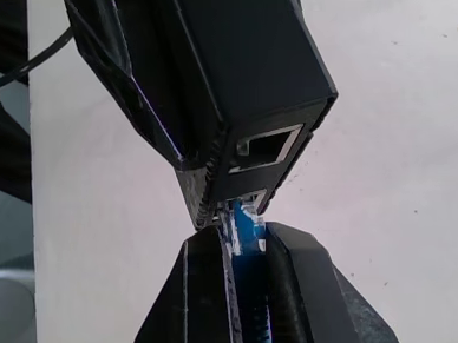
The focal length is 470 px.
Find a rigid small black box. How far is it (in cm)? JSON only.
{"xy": [221, 53], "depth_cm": 6.9}
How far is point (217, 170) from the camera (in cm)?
7.8
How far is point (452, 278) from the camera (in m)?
0.183
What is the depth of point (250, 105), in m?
0.068
